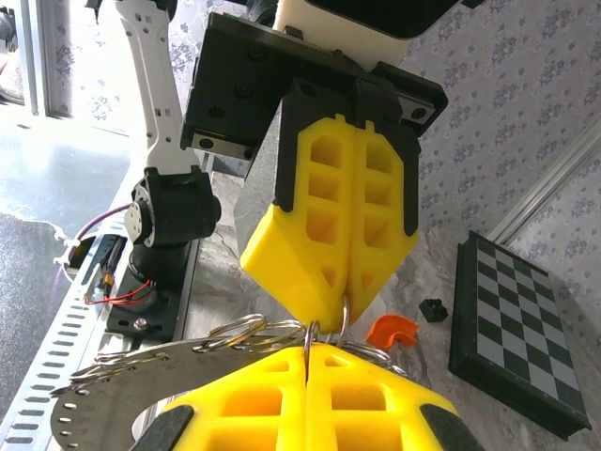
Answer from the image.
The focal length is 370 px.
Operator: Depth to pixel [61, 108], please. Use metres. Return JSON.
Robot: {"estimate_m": 0.630}
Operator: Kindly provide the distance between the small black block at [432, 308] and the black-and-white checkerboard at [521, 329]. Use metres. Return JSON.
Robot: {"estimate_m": 0.148}
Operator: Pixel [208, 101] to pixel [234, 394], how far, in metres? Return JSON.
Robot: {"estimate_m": 0.103}
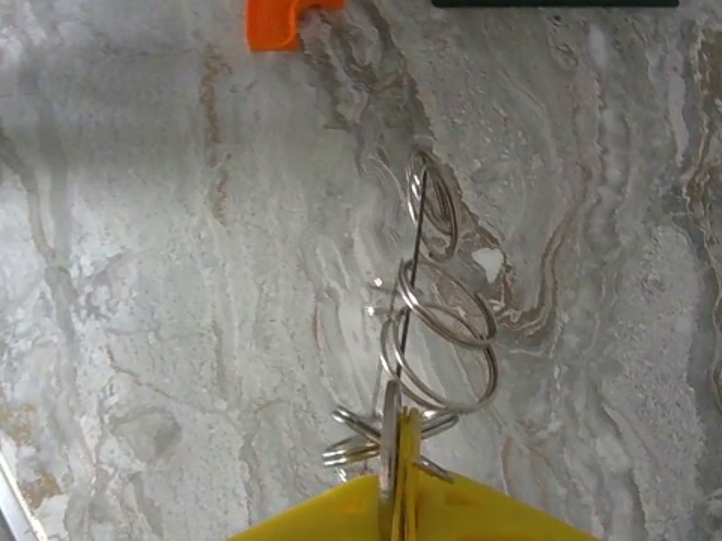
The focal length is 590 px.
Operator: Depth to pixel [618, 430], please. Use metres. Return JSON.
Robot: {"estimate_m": 0.334}
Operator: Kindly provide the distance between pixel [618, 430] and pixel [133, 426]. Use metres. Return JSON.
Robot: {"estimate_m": 0.277}
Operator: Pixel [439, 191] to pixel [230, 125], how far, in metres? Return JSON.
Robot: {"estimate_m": 0.138}
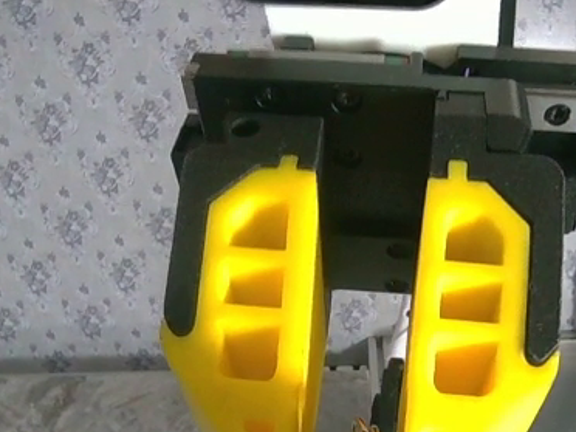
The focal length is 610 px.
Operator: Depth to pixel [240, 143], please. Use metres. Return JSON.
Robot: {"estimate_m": 0.127}
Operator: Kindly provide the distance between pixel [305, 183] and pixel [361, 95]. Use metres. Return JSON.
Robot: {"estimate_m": 0.026}
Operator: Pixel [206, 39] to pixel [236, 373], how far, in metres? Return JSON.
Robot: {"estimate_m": 0.644}
